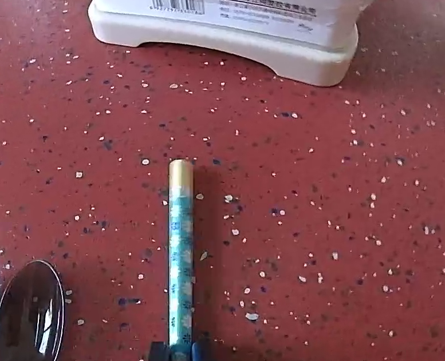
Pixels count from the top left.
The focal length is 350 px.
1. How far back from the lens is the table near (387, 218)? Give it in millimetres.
About 154 mm.
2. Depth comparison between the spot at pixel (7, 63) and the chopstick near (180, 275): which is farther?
The spot at pixel (7, 63).
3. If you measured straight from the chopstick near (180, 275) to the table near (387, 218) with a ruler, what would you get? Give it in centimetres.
About 10.0 cm.
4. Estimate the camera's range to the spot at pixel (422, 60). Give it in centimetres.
About 21.8 cm.
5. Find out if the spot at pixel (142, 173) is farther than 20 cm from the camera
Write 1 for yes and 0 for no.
0
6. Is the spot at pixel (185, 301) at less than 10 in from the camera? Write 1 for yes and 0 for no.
1
